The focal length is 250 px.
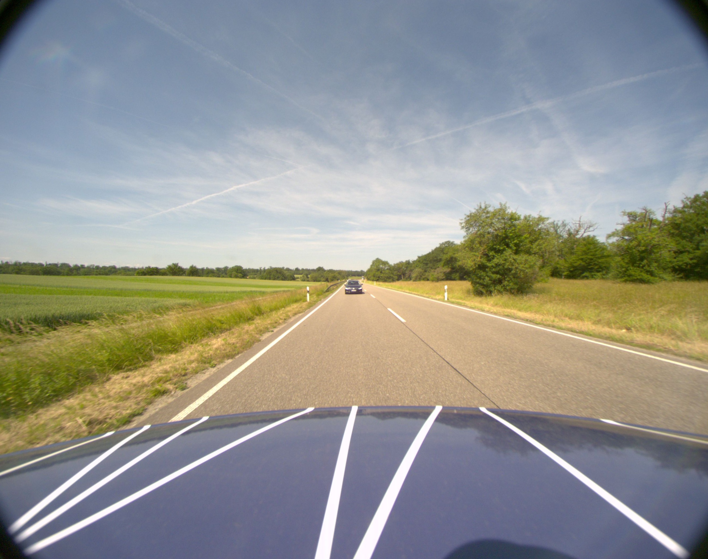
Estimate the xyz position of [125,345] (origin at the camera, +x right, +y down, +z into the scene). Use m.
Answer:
(-4.98, 1.36, 5.38)

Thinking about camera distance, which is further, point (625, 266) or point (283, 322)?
point (625, 266)

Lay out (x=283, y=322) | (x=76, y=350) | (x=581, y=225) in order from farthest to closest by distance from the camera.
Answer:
(x=581, y=225)
(x=283, y=322)
(x=76, y=350)

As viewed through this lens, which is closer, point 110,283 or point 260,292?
point 260,292

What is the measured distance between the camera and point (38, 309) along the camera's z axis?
13.8 metres

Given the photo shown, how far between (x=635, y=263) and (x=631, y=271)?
1.52 m

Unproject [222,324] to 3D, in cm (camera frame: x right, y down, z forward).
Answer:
(-473, 150, 883)

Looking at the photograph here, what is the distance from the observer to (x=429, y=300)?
18211 millimetres

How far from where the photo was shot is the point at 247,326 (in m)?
9.62

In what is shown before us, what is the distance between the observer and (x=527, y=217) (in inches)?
820

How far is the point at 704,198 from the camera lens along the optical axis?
38.2 m

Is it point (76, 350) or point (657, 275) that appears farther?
point (657, 275)

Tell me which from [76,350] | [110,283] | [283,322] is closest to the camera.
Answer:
[76,350]

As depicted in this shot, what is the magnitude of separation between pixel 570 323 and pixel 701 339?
3.21 metres

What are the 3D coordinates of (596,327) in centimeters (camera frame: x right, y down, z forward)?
(808, 151, 833)

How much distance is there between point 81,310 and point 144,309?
3102 millimetres

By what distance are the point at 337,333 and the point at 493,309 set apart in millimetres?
9783

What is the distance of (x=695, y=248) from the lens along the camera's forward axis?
38229 millimetres

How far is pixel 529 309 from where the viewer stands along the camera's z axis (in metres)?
12.2

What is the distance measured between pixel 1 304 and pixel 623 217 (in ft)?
223

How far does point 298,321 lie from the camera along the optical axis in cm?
1007

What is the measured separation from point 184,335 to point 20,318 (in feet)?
33.0

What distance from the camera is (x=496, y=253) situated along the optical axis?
2211 cm
